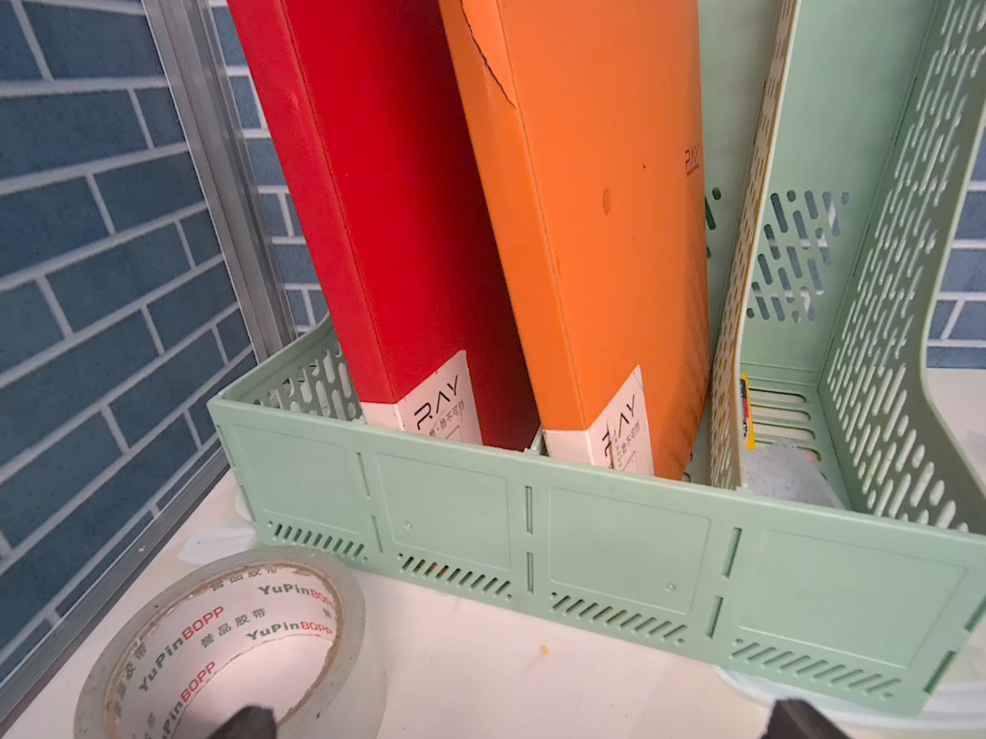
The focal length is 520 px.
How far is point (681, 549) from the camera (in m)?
0.201
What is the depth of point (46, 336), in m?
0.294
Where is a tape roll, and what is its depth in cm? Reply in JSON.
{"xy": [255, 633], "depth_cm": 22.7}
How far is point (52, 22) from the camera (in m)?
0.295
